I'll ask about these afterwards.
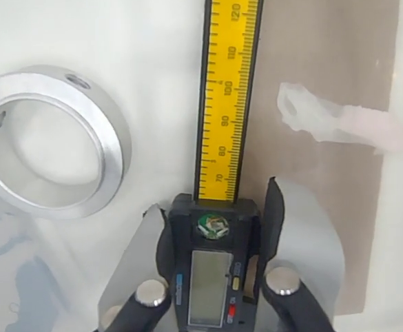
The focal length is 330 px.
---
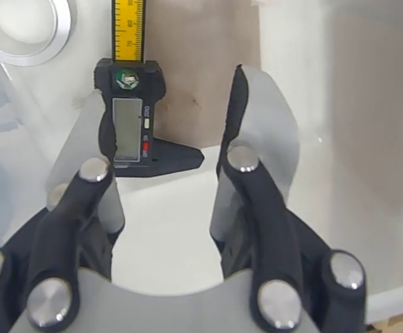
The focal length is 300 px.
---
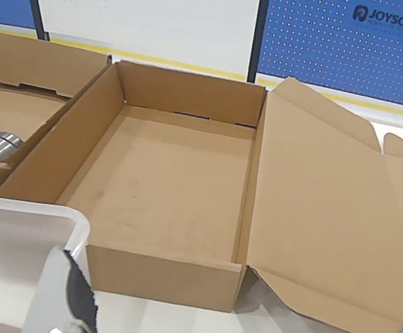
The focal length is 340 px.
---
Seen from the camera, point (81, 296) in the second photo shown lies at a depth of 2.5 in.
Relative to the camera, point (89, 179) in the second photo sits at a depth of 3.4 in.
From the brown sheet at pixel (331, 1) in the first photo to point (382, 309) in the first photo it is 5.1 in.
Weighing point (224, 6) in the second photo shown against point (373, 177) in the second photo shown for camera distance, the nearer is point (224, 6) in the second photo shown.
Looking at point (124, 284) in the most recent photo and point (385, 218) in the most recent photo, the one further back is point (385, 218) in the most recent photo.
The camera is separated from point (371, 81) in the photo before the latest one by 5.7 in.
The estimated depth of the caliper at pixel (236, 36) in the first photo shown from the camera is 3.7 in.
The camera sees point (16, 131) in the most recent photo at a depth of 18.9 in.
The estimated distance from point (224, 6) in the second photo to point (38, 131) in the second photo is 4.8 in.
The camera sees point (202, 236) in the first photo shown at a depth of 4.4 in.
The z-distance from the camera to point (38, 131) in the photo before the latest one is 6.4 in.
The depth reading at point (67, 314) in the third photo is 3.4 in.
